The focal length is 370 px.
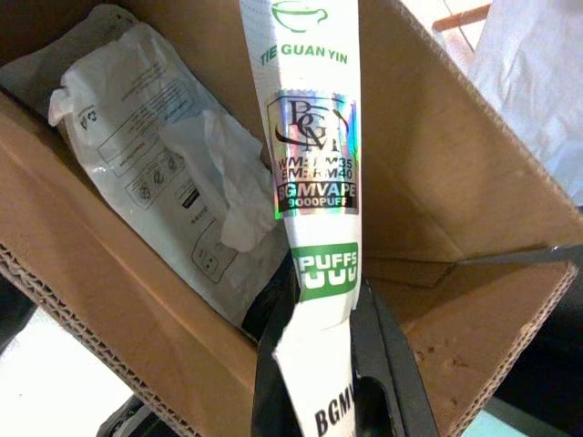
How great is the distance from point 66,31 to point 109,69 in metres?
0.09

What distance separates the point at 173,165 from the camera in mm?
362

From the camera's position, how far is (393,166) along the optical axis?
0.24 metres

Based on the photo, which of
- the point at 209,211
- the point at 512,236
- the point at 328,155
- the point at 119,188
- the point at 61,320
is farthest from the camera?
the point at 209,211

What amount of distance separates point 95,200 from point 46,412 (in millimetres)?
409

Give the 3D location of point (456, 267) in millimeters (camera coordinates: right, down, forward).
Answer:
(118, 39, 268)

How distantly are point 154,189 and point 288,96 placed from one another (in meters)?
0.31

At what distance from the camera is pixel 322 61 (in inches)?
2.53

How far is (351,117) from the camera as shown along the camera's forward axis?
0.07m

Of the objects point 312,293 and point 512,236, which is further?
point 512,236

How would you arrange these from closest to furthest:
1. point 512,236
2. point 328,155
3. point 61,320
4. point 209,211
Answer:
1. point 328,155
2. point 61,320
3. point 512,236
4. point 209,211

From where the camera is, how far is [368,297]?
8.4 cm

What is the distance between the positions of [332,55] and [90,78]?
0.31 meters

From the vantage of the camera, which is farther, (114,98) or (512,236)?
(114,98)

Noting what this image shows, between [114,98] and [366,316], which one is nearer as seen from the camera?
[366,316]

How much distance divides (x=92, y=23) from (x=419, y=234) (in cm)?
36.4

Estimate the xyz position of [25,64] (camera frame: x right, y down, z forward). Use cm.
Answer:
(-25.2, -14.0, 34.9)

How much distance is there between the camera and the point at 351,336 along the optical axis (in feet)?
0.23

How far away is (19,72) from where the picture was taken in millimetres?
347

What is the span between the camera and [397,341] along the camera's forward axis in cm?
7.7

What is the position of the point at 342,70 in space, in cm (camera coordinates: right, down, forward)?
(0.9, -2.5, 6.6)

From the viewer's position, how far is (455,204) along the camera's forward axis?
0.23 m

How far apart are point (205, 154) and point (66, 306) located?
9.80 inches
